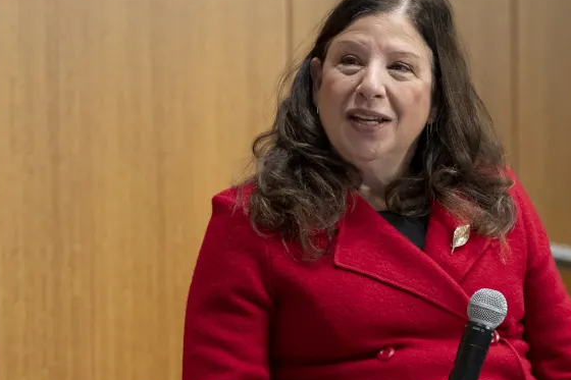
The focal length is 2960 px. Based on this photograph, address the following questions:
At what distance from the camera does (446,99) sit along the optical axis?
4940 mm

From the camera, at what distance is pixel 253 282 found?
14.9 ft

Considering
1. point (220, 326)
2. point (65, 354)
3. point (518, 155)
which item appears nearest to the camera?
point (220, 326)

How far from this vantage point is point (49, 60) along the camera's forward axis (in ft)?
19.3

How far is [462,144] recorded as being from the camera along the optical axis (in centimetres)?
494

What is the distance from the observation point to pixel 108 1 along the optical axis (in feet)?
20.0

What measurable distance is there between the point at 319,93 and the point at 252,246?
0.37 metres

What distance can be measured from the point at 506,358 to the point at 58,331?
60.5 inches

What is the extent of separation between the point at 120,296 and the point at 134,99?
1.37 feet

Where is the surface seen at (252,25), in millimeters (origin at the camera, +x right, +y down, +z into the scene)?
(-75, -369, 6659)

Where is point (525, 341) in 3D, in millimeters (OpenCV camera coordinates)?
(400, 253, 4940)

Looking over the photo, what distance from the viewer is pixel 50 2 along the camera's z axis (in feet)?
19.3

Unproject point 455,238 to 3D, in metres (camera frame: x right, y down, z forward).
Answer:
(0.27, 0.08, 4.77)

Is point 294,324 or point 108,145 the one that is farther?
point 108,145

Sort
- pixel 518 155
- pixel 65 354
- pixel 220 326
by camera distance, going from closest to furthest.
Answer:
pixel 220 326
pixel 65 354
pixel 518 155

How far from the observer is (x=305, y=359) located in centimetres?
462

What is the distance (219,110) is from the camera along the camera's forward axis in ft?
21.6

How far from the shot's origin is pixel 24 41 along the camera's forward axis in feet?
19.0

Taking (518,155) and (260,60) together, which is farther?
(518,155)

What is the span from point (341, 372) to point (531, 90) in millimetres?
3585

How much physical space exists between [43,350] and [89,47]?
631 millimetres

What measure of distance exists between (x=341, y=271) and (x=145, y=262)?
1.77 meters

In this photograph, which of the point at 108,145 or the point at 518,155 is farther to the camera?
the point at 518,155
